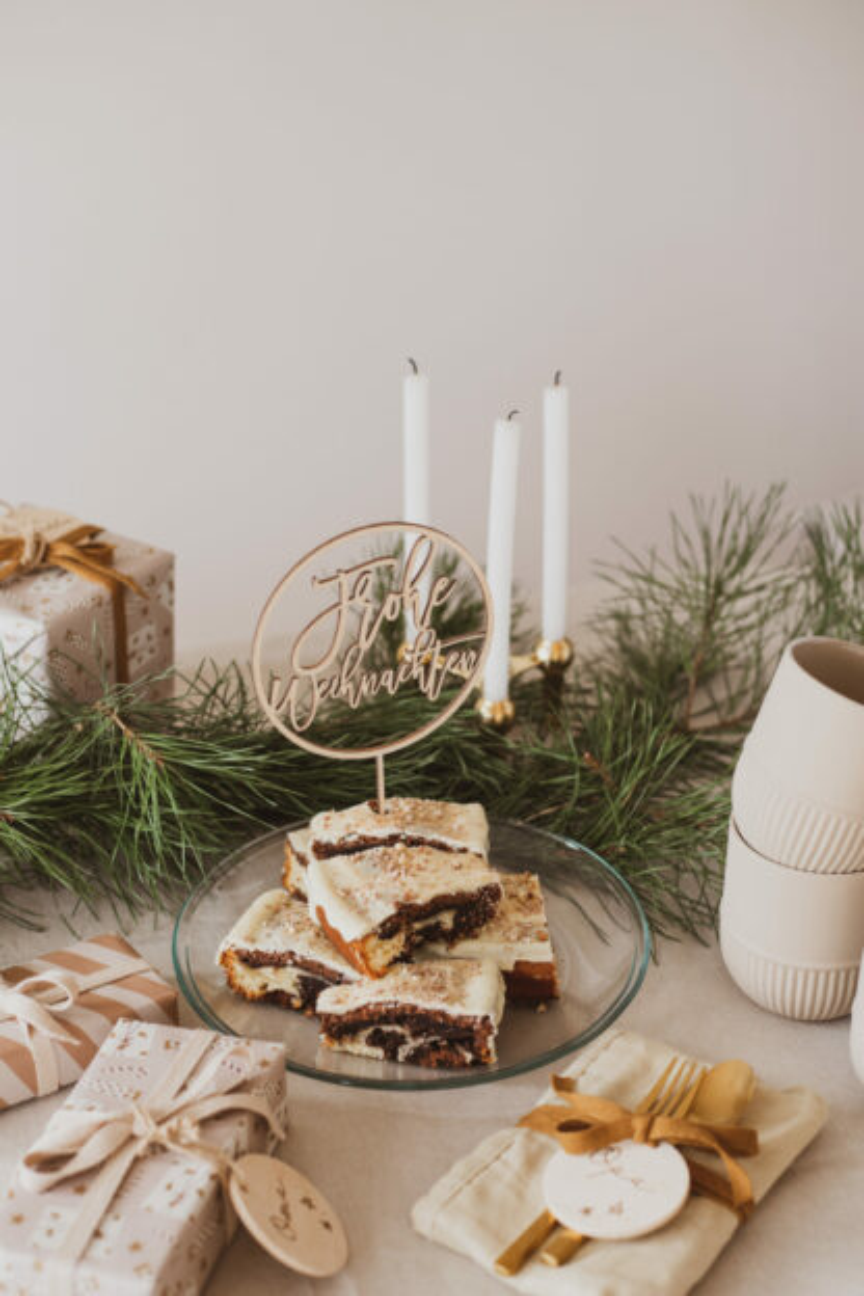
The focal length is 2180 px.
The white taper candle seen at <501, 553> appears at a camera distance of 140 cm.
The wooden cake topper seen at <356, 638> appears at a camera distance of 129 cm.
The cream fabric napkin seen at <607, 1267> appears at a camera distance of 107 cm.
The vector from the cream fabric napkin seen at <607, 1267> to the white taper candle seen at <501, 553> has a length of 49 cm.
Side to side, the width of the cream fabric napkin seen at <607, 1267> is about 12 cm.
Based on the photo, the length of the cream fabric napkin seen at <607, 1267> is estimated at 21 cm.
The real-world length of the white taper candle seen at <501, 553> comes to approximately 18 cm.
